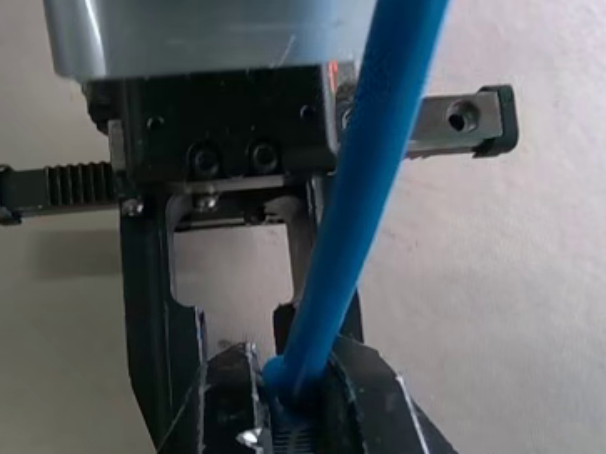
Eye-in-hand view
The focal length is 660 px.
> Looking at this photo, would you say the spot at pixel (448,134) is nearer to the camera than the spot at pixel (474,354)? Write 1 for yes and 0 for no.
1
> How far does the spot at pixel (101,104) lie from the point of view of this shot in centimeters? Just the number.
12.0
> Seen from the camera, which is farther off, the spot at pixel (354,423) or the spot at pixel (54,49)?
spot at pixel (54,49)
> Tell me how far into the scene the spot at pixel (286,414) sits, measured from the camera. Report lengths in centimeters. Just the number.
8.5
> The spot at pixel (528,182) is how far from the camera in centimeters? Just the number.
18.9
